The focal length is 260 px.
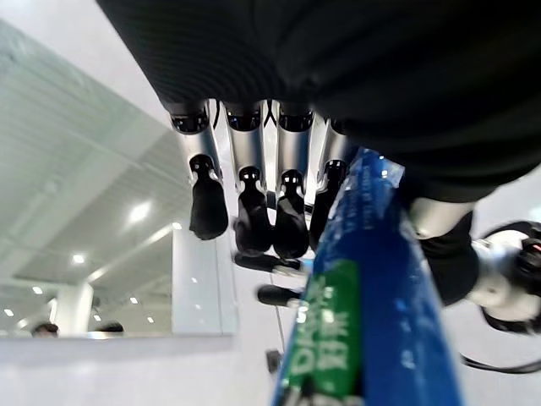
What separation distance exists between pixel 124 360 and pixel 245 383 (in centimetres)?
27.4

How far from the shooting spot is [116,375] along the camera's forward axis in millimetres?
385

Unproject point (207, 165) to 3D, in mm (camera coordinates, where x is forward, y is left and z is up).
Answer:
(125, 32, 26)

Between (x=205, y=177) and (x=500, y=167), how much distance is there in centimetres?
10.5

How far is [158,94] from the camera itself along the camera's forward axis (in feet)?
0.30

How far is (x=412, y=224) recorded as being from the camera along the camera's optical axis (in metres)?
0.10

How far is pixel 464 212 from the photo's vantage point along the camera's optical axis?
3.50 inches

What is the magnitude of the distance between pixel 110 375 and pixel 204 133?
1.393 feet

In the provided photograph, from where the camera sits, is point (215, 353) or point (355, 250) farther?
point (215, 353)

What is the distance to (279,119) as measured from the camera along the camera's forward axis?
0.11 meters

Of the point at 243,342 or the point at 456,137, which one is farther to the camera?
the point at 243,342

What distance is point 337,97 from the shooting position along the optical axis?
59 millimetres

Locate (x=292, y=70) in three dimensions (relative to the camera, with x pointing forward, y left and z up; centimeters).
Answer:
(6.1, -0.4, 3.5)

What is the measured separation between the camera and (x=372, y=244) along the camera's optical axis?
0.08 metres

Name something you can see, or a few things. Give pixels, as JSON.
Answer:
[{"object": "tube", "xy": [379, 288]}]

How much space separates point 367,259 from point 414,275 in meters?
0.01

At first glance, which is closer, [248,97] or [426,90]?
[426,90]

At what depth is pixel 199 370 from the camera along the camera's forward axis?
49.5 centimetres
